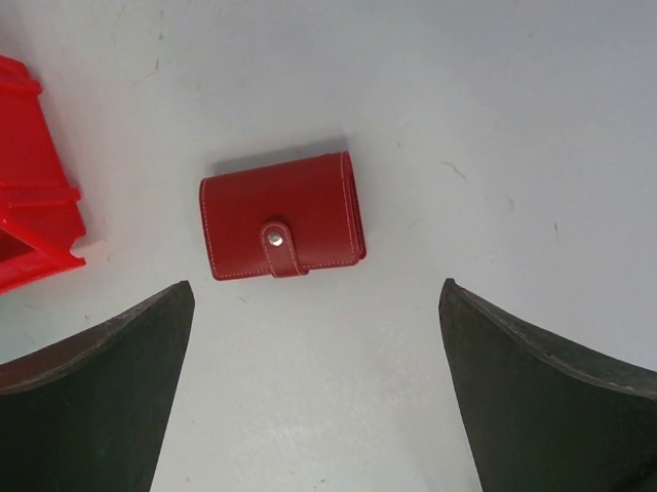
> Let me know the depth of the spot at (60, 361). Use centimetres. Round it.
8 centimeters.
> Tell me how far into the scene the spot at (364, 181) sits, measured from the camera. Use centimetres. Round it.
30 centimeters.
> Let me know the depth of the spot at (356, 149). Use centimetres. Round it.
30 centimeters.
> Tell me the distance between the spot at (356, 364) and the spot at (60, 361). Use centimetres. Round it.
26 centimeters.
